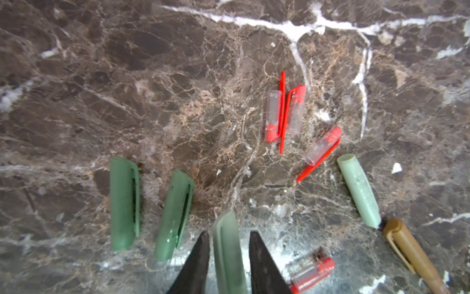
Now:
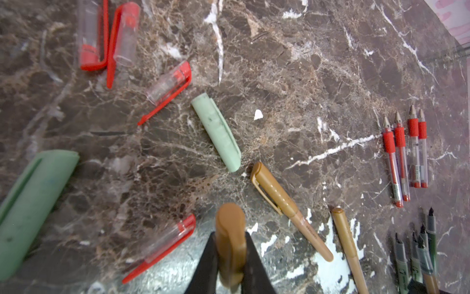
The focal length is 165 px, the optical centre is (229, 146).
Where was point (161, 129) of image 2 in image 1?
[310, 183]
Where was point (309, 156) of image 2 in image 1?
[454, 214]
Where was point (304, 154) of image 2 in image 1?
[448, 211]
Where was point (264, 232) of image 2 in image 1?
[391, 286]
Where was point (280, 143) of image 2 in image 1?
[418, 198]
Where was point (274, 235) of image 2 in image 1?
[401, 291]
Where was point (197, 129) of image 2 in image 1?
[338, 182]
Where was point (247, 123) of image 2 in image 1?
[384, 177]
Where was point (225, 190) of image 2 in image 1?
[357, 239]
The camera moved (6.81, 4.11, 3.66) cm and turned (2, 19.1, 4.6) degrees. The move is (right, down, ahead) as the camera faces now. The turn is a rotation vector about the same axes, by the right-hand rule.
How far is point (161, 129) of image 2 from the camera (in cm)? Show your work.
Match in image 1: (310, 183)
Lens distortion: small
With the camera's turn undone = (310, 183) rotated by (-2, -19.1, -4.6) degrees = (252, 181)
Shift in x = 252 - 161 = 91 px
Pixels from centre = 252 - 229 = 23 px
Depth = (focal length × move right - pixels from centre × move ahead) / shift = (165 × 6.81 - 23 × 3.66) / 91 = (1123.65 - 84.18) / 91 = 1039.47 / 91 = 11.4 cm
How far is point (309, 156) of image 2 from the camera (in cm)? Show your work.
Match in image 1: (454, 214)
Lens distortion: small
With the camera's turn undone = (454, 214) rotated by (-2, -19.1, -4.6) degrees = (348, 189)
Shift in x = 348 - 309 = 39 px
Pixels from centre = 348 - 229 = 119 px
Depth = (focal length × move right - pixels from centre × move ahead) / shift = (165 × 6.81 - 119 × 3.66) / 39 = (1123.65 - 435.54) / 39 = 688.11 / 39 = 17.6 cm
